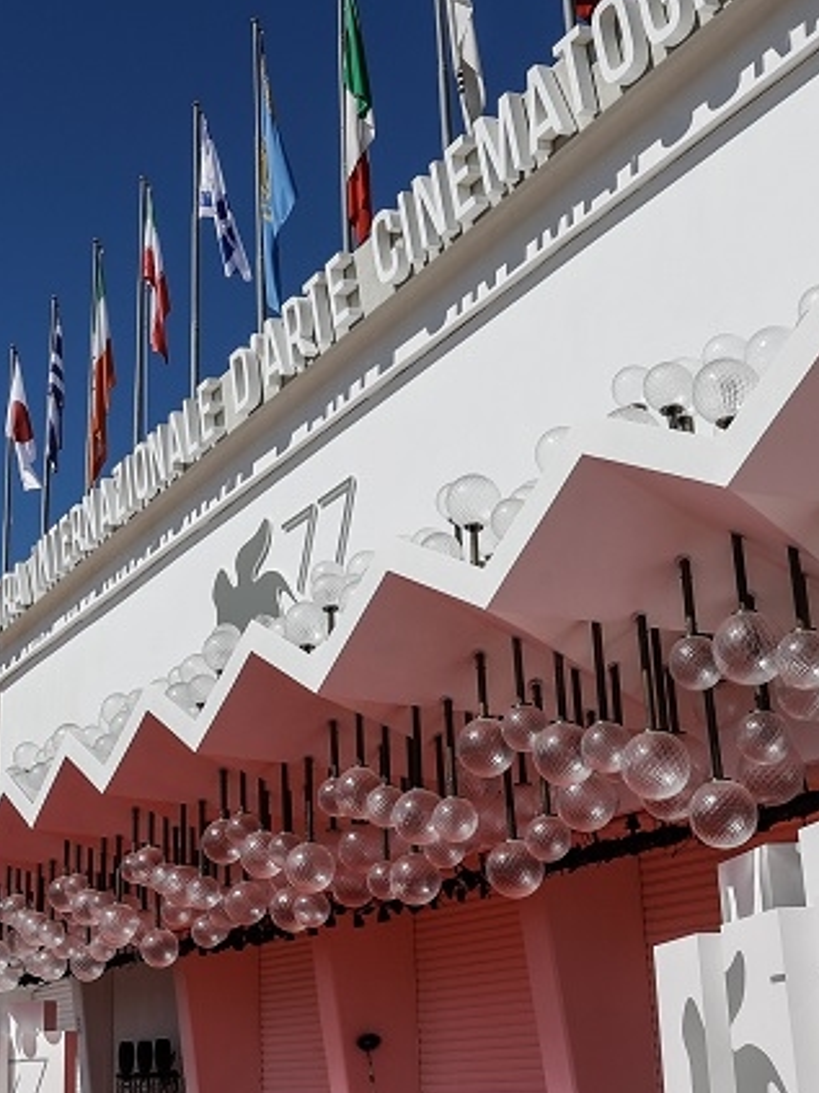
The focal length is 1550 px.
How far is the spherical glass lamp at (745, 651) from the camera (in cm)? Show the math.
Endpoints: (745, 607), (745, 685)
Actual span ≈ 31.3 cm
Span in pixels = 685 − 607 = 78 px
Depth = focal length × actual span ÷ span in pixels = 1550 × 31.3 ÷ 78 = 622.0 cm
